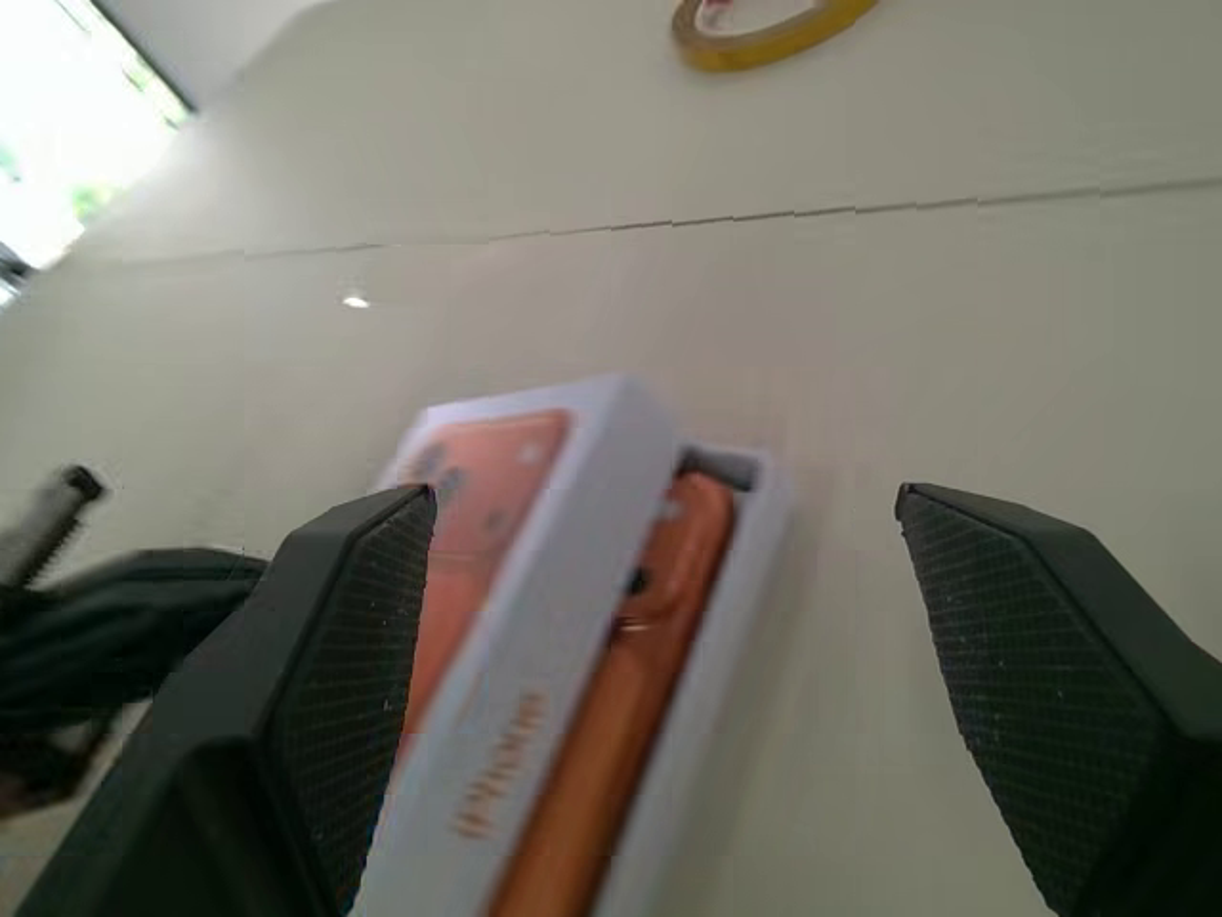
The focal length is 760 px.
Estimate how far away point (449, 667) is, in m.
0.162
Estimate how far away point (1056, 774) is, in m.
0.069
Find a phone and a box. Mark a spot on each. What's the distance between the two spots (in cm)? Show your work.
Phone: at (554, 877), depth: about 14.4 cm
Box: at (503, 707), depth: about 15.5 cm
Gap in the image plane: about 3.1 cm
Depth gap = 15.5 - 14.4 = 1.1 cm
Distance = sqrt(gap in the image plane^2 + depth gap^2) = sqrt(3.1^2 + 1.1^2) = 3.3 cm
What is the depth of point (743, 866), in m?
0.145
